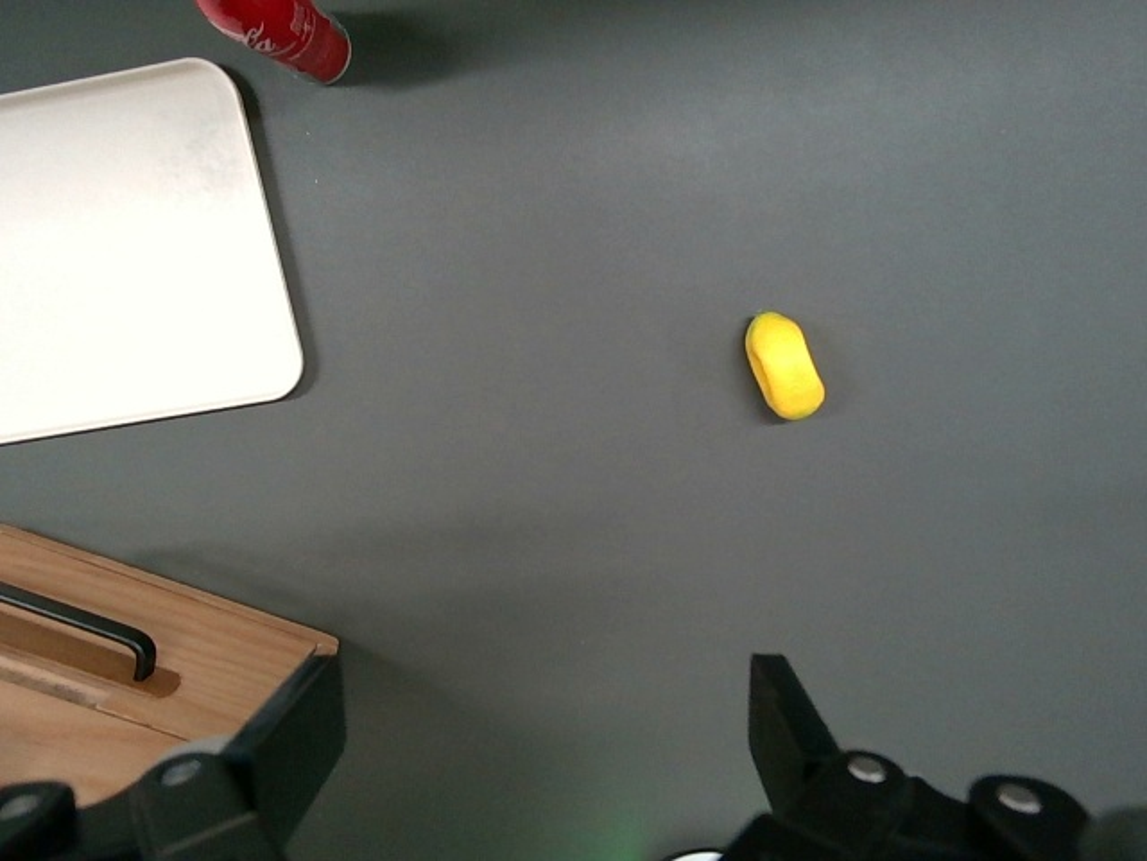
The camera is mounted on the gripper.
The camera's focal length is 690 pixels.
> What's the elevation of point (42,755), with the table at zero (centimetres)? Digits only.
12.3
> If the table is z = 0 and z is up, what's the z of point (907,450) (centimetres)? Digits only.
0.0
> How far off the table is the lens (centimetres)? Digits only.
55.5
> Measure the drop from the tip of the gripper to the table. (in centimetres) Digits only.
41.4
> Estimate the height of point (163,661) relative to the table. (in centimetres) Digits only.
8.0
